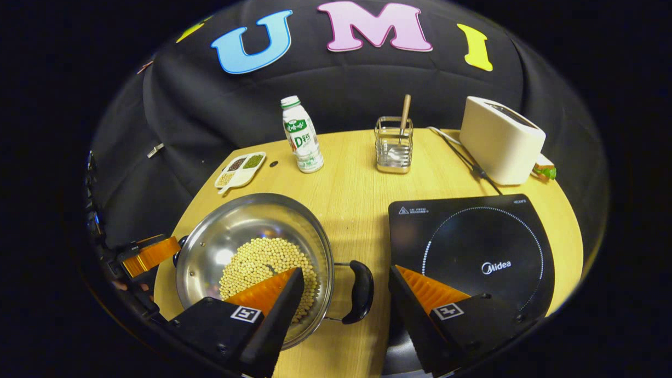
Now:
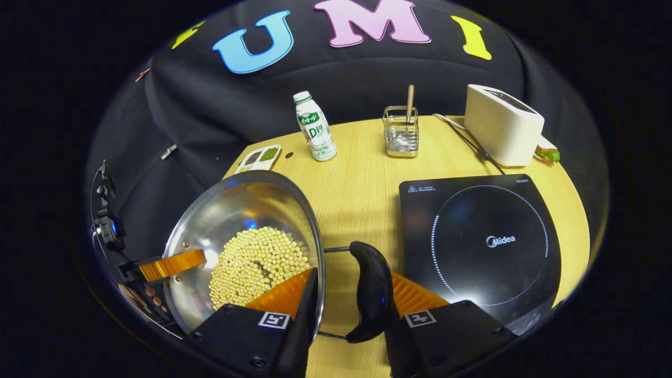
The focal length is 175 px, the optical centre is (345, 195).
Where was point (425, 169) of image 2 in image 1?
[417, 186]
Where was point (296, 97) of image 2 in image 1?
[283, 101]
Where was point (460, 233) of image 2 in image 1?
[453, 260]
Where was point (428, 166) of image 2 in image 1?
[420, 183]
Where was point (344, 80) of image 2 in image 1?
[337, 87]
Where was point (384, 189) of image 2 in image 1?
[372, 207]
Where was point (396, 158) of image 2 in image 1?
[386, 173]
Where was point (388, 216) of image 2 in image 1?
[375, 237]
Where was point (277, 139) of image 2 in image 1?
[263, 146]
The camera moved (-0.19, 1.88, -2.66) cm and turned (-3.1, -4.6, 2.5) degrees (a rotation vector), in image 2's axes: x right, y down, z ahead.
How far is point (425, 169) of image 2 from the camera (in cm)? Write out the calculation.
In image 1: (417, 186)
Lens distortion: too large to triangulate
Depth by eye ≈ 35.9 cm
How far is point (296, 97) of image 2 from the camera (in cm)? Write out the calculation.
In image 1: (283, 101)
Lens distortion: too large to triangulate
Depth by eye ≈ 33.9 cm
